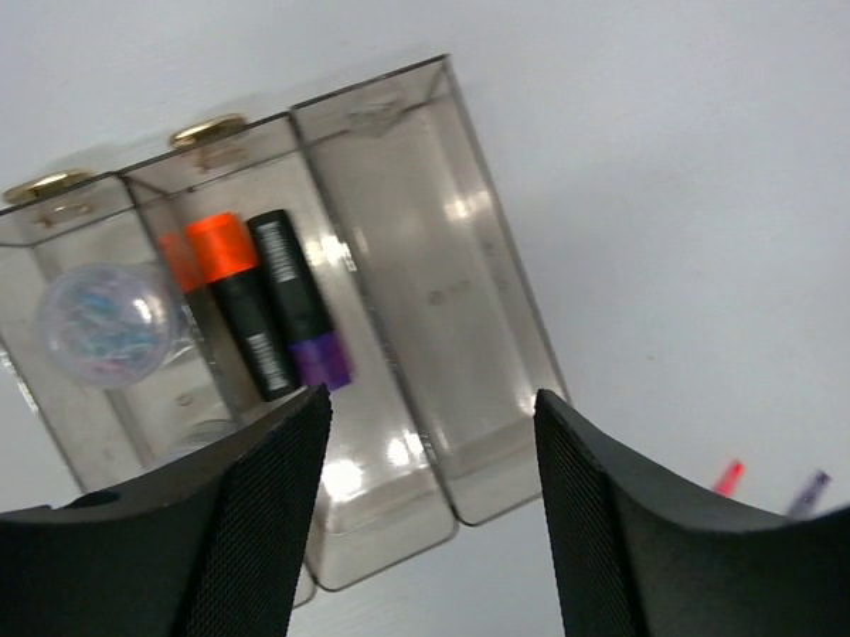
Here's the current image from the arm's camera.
<question>Trimming the picture strip by strip from its bottom, does the grey pen at (808, 494) survive longer than the purple highlighter at (298, 300)?
1: yes
2: no</question>
<answer>2</answer>
<question>Which of the purple highlighter at (298, 300) or the grey pen at (808, 494) would a right-to-left scan of the image pass over first?
1: the grey pen
2: the purple highlighter</question>
<answer>1</answer>
<question>Turn this picture through a half turn: is the grey pen at (808, 494) then on the left or right of it?
1: left
2: right</question>
<answer>1</answer>
